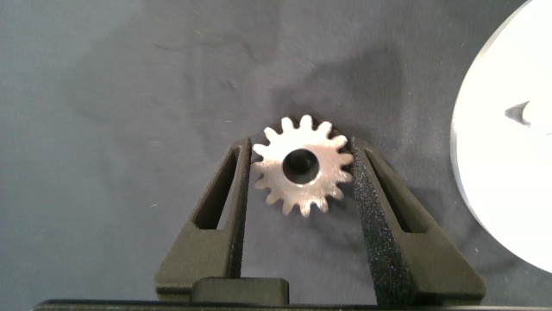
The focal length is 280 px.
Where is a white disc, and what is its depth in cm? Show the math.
Pixel: (500, 164)
Opposite edges: (501, 25), (501, 243)
Size in the image = 243 - 25 = 218 px
True size ~ 9.5 cm
Distance = focal length * true size / size in the image = 280 * 9.5 / 218 = 12.2 cm
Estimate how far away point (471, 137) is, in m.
0.120
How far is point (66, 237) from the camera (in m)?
0.165
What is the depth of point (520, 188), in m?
0.121
